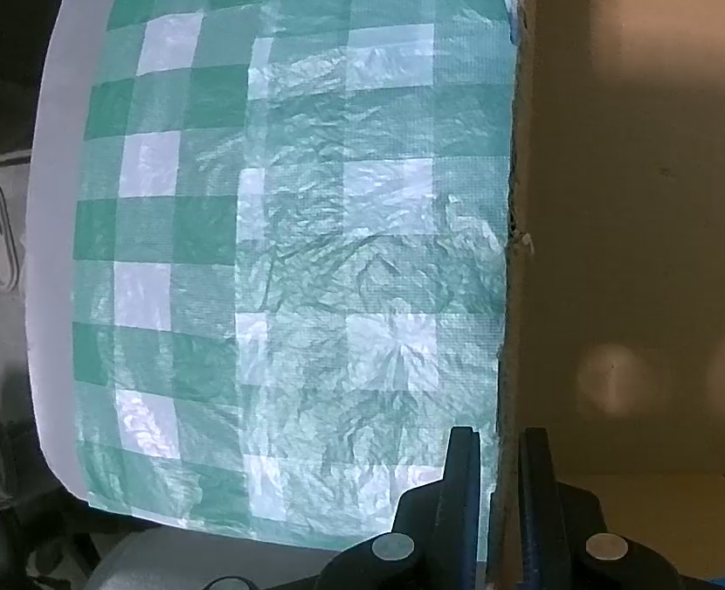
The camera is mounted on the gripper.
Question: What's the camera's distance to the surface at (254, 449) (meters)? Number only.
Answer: 0.225

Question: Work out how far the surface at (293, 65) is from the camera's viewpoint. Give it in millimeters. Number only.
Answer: 215

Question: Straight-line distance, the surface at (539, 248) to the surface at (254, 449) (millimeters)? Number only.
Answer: 146

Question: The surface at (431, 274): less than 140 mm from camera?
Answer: no

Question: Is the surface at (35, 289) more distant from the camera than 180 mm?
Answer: yes

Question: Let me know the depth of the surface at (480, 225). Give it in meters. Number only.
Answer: 0.198

